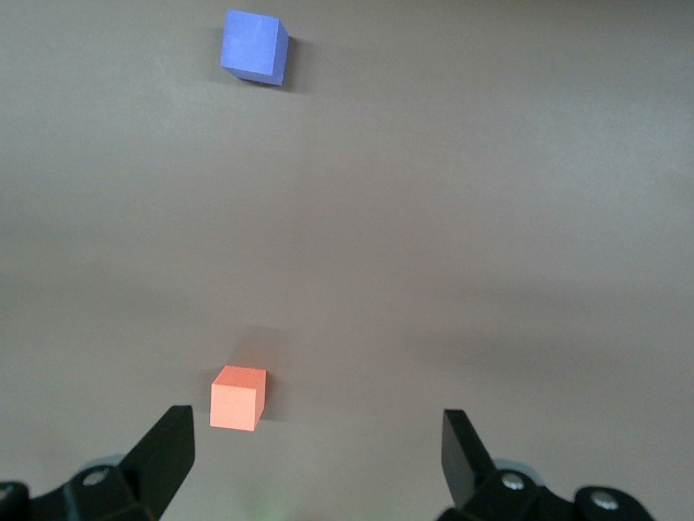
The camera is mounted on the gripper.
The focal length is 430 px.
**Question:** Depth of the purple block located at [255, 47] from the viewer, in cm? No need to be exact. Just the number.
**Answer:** 47

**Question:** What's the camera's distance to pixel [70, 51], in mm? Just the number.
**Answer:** 533

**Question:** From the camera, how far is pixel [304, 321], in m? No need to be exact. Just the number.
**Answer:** 0.60

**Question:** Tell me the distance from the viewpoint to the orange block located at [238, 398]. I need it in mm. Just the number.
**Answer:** 562

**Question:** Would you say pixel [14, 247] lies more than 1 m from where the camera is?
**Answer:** no

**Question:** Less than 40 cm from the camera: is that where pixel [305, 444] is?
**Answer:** no

